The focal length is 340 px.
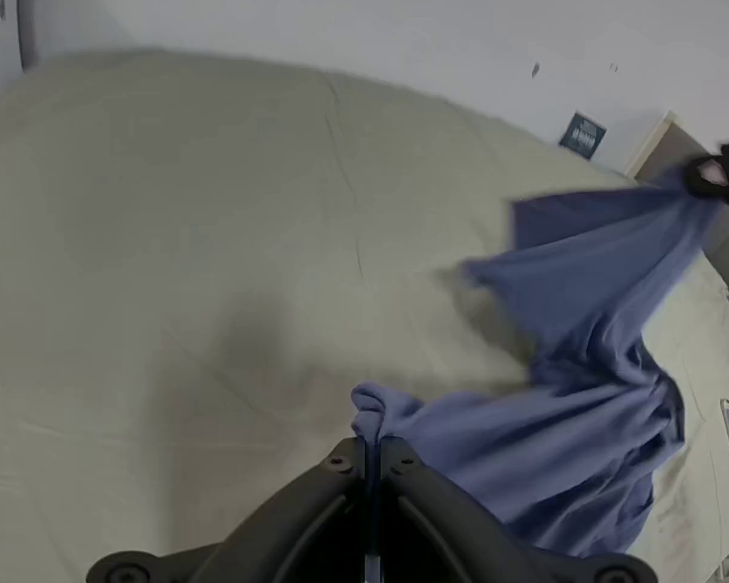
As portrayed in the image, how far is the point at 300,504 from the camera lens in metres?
0.067

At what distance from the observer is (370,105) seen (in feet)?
2.361

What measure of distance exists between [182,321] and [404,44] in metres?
0.902

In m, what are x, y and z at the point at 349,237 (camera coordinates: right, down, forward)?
(-0.018, -0.063, 0.393)

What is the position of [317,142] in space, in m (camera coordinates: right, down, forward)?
(-0.079, -0.245, 0.526)

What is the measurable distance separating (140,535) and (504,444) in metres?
0.274

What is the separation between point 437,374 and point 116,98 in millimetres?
739

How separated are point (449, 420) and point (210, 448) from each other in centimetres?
17.8

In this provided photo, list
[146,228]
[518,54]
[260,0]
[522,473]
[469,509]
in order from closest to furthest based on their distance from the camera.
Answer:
[469,509] → [522,473] → [146,228] → [260,0] → [518,54]

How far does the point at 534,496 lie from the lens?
208 mm

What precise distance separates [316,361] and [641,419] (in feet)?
1.099

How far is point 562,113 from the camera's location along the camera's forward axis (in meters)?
0.917

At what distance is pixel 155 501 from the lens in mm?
179

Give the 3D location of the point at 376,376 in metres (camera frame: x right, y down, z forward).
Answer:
(0.011, 0.074, 0.292)

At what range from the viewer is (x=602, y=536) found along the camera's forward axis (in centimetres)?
20.7

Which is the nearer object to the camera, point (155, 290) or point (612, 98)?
point (155, 290)

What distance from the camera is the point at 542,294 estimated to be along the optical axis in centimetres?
26.8

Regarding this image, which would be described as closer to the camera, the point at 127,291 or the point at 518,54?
the point at 127,291

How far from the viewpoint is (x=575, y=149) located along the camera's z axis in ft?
3.326

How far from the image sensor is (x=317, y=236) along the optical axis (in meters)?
0.380

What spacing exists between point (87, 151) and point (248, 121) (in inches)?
10.73

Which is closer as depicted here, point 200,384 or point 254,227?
point 200,384

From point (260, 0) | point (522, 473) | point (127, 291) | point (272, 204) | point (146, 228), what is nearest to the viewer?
point (522, 473)
